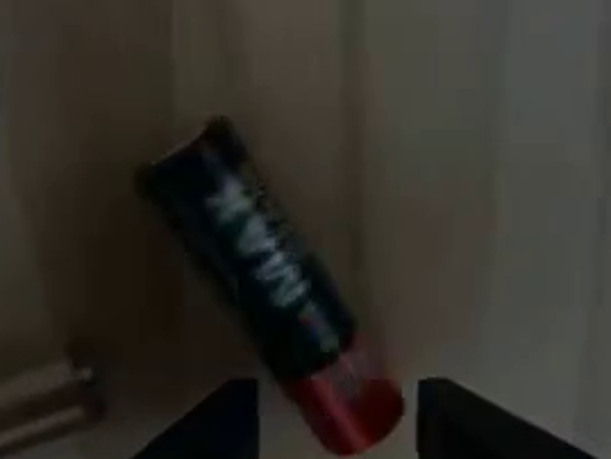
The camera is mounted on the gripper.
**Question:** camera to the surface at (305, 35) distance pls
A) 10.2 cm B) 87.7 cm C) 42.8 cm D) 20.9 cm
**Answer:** A)

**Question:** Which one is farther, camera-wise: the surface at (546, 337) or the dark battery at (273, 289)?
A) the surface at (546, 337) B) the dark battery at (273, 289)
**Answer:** A)

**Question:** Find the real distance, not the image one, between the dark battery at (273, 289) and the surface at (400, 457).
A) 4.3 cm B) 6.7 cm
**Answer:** A)

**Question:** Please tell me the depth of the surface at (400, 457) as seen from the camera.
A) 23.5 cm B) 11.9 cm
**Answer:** B)

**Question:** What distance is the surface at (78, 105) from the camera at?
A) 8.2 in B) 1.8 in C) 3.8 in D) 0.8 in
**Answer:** C)

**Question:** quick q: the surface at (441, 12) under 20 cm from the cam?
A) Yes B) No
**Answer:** A)

